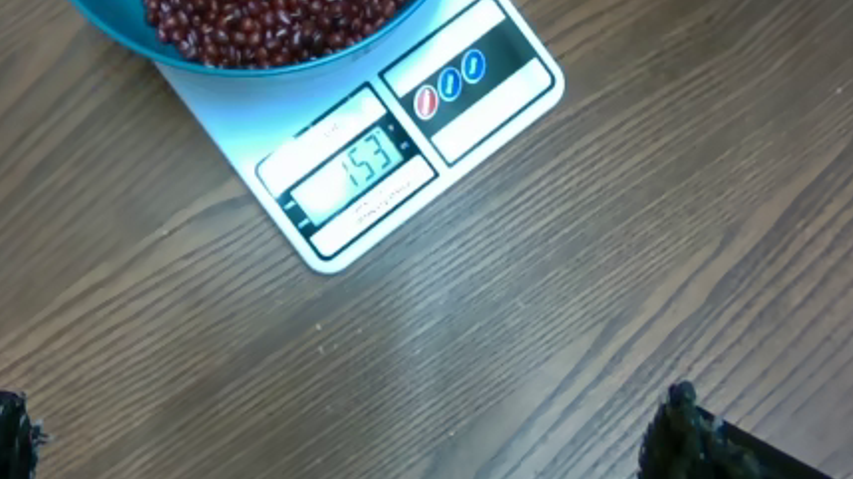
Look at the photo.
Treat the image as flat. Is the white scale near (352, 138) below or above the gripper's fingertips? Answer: In the image, the white scale near (352, 138) is above the gripper's fingertips.
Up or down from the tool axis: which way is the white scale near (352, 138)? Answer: Shift down.
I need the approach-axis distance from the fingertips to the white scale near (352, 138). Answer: Close to 0.213 m.
